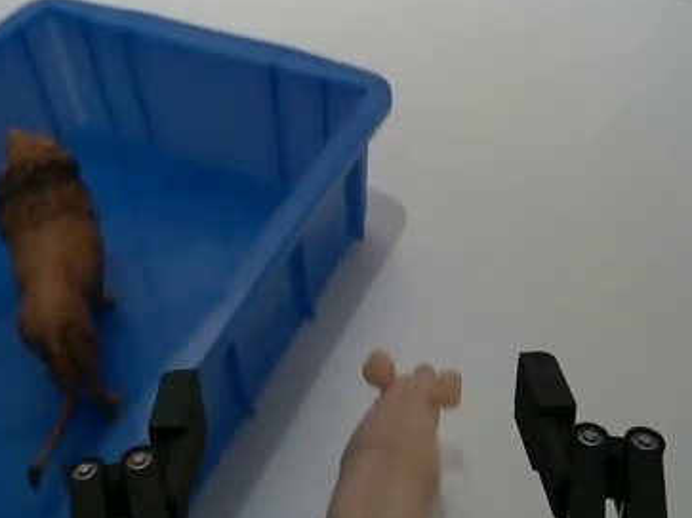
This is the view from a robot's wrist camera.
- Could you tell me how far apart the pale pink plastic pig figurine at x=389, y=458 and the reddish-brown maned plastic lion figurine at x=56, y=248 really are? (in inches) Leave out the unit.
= 5.3
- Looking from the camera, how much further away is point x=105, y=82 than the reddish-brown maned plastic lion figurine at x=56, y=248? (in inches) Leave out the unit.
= 3.5
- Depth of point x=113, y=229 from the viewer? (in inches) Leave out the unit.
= 13.1
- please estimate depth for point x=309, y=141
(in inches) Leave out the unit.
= 12.6
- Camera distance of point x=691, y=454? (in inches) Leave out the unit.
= 10.4
